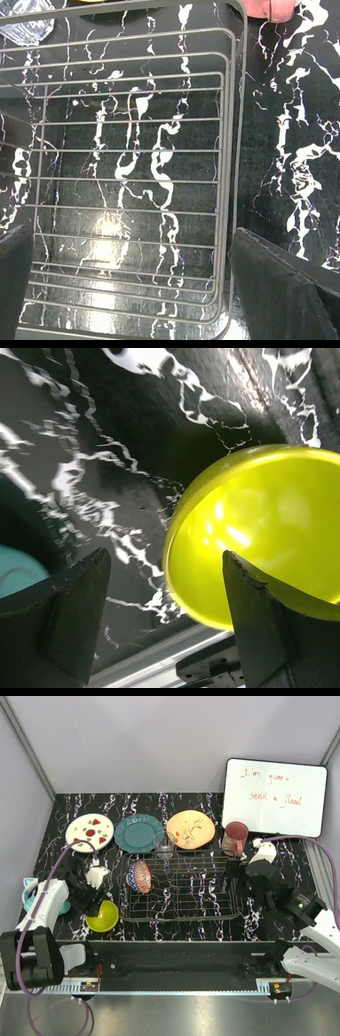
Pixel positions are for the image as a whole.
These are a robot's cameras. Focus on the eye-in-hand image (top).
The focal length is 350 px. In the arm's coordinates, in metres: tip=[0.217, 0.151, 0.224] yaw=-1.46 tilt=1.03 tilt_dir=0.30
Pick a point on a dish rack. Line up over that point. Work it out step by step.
Dish rack: at (137, 151)
Going straight down, the gripper lands at: (196, 236)
Error right in the image ≈ -0.058 m
Error up in the image ≈ 0.091 m
Image right, in the arm's axes = (cos(yaw), sin(yaw)) = (cos(-1.46), sin(-1.46)) = (0.111, -0.994)
Image up, in the arm's axes = (-sin(yaw), cos(yaw)) = (0.994, 0.111)
Move = error right * image right + error up * image up = -0.058 * (0.111, -0.994) + 0.091 * (0.994, 0.111) = (0.084, 0.068) m
New position = tip + move = (0.217, 0.151) + (0.084, 0.068) = (0.301, 0.219) m
Distance to move = sqrt(0.084^2 + 0.068^2) = 0.108 m
Already lined up (within 0.02 m)? 0.108 >= 0.02, so no
